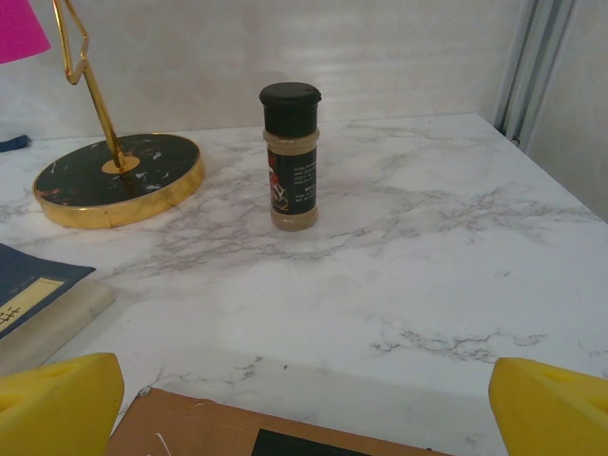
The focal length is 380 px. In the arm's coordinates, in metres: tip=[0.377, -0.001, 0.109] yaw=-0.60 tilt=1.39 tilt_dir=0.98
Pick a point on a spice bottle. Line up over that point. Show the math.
Spice bottle: at (291, 157)
Spot straight below the gripper: below the picture
Offset right in the picture ≈ -0.012 m
Offset up in the picture ≈ 0.187 m
Picture right, in the arm's axes = (cos(yaw), sin(yaw)) = (cos(-0.60), sin(-0.60)) = (0.825, -0.565)
Picture up, in the arm's axes = (-sin(yaw), cos(yaw)) = (0.565, 0.825)
Move = offset right · picture right + offset up · picture up = -0.012 · (0.825, -0.565) + 0.187 · (0.565, 0.825) = (0.096, 0.161) m
Goal = tip + move = (0.377, -0.001) + (0.096, 0.161) = (0.473, 0.160) m
Distance to move = √(0.096² + 0.161²) = 0.187 m
Lined up before the move (within 0.02 m)? 0.187 ≥ 0.02, so no
